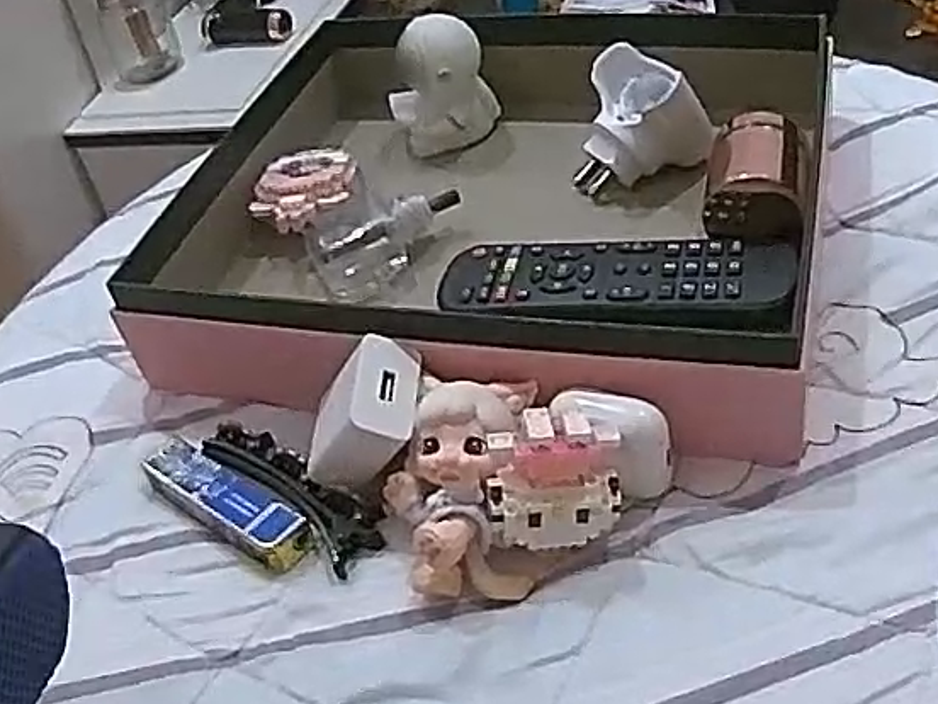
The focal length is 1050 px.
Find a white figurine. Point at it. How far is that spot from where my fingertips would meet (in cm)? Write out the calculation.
Where the fingertips would meet: pixel (506, 529), depth: about 12.9 cm
White figurine: pixel (446, 107), depth: about 54.3 cm
Forward = object depth - fingertip depth = 54.3 - 12.9 = 41.4 cm
Right of the fingertips: about -2.8 cm
Down from the fingertips: about -10.6 cm
Distance = sqrt(forward^2 + right^2 + down^2) = sqrt(41.4^2 + (-2.8)^2 + (-10.6)^2) = 42.8 cm
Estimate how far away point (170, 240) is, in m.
0.46
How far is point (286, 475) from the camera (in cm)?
38.9
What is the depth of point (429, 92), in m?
0.54
